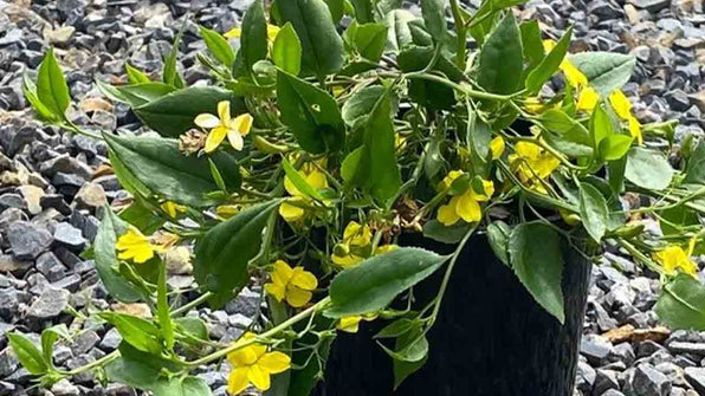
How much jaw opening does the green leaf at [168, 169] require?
0.023 m
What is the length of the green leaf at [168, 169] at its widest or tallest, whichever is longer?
0.056 m
